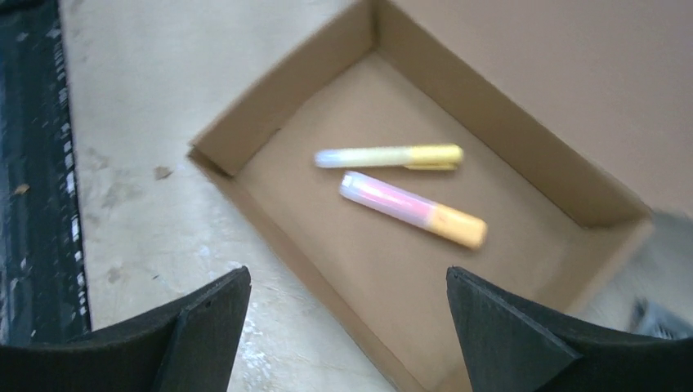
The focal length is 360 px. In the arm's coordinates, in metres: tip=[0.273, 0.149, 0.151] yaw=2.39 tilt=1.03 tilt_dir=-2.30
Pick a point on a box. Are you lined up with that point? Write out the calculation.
Box: pixel (371, 87)
Spot straight below the gripper: (358, 271)
Error right in the image ≈ 0.013 m
Error up in the image ≈ 0.164 m
Image right, in the arm's axes = (cos(yaw), sin(yaw)) = (cos(2.39), sin(2.39)) = (-0.731, 0.683)
Image up, in the arm's axes = (-sin(yaw), cos(yaw)) = (-0.683, -0.731)
Move = error right × image right + error up × image up = 0.013 × (-0.731, 0.683) + 0.164 × (-0.683, -0.731) = (-0.122, -0.111) m
Target = tip + move = (0.273, 0.149) + (-0.122, -0.111) = (0.151, 0.038) m
Length of the move = √((-0.122)² + (-0.111)²) = 0.165 m
Lined up (within 0.02 m)? 0.165 ≥ 0.02, so no
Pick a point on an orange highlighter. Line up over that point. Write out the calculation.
Orange highlighter: pixel (458, 226)
Spot straight below the gripper: (358, 271)
Error right in the image ≈ 0.077 m
Error up in the image ≈ 0.032 m
Image right, in the arm's axes = (cos(yaw), sin(yaw)) = (cos(2.39), sin(2.39)) = (-0.731, 0.683)
Image up, in the arm's axes = (-sin(yaw), cos(yaw)) = (-0.683, -0.731)
Move = error right × image right + error up × image up = 0.077 × (-0.731, 0.683) + 0.032 × (-0.683, -0.731) = (-0.078, 0.029) m
Target = tip + move = (0.273, 0.149) + (-0.078, 0.029) = (0.195, 0.178) m
Length of the move = √((-0.078)² + 0.029²) = 0.083 m
Lined up before moving (within 0.02 m)? 0.083 ≥ 0.02, so no
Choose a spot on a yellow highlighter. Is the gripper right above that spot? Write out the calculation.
Yellow highlighter: pixel (436, 157)
Spot straight below the gripper: (358, 271)
Error right in the image ≈ 0.064 m
Error up in the image ≈ 0.088 m
Image right, in the arm's axes = (cos(yaw), sin(yaw)) = (cos(2.39), sin(2.39)) = (-0.731, 0.683)
Image up, in the arm's axes = (-sin(yaw), cos(yaw)) = (-0.683, -0.731)
Move = error right × image right + error up × image up = 0.064 × (-0.731, 0.683) + 0.088 × (-0.683, -0.731) = (-0.107, -0.021) m
Target = tip + move = (0.273, 0.149) + (-0.107, -0.021) = (0.166, 0.128) m
Length of the move = √((-0.107)² + (-0.021)²) = 0.109 m
Lined up (within 0.02 m)? 0.109 ≥ 0.02, so no
